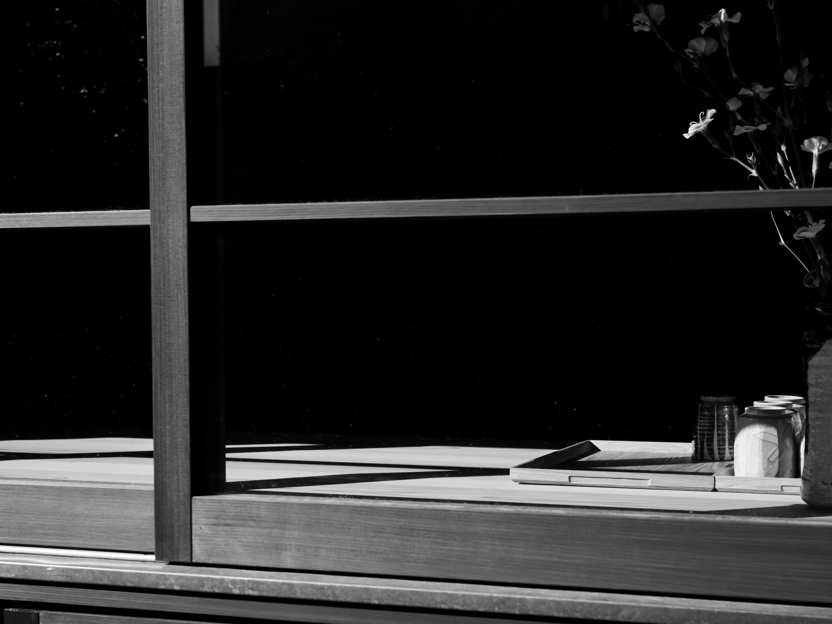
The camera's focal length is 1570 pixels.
front-most of the wooden slat at 543,207, the square wooden tray at 643,468:
wooden slat
measured depth of pixel 536,407 (m):
2.27
distance the wooden slat at 543,207 to pixel 389,175 (m):
0.83
